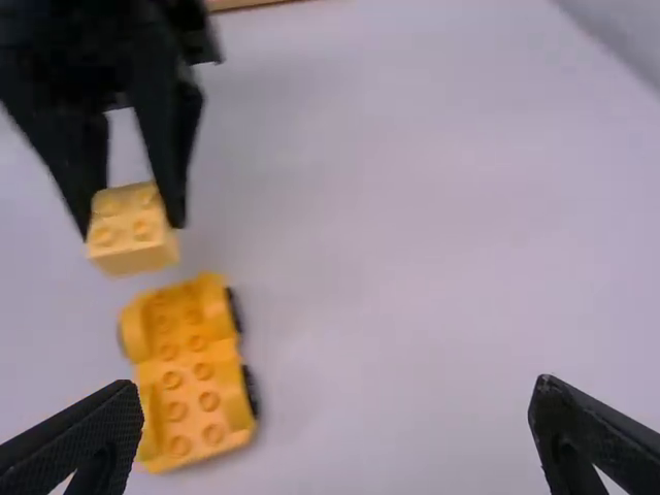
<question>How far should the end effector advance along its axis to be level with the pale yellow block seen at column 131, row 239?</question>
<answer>About 8.3 cm.</answer>
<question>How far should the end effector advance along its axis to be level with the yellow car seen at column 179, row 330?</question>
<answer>About 10.5 cm.</answer>
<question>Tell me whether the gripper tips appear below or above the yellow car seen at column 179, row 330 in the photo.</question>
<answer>Below.</answer>
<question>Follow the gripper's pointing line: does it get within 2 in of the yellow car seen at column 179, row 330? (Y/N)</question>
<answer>N.</answer>
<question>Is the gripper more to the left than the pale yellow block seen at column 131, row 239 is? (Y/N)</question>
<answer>N.</answer>
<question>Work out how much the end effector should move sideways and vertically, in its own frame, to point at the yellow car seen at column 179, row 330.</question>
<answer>Left by 8.2 cm; down by 5.9 cm.</answer>
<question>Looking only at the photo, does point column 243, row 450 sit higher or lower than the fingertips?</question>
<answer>Lower.</answer>
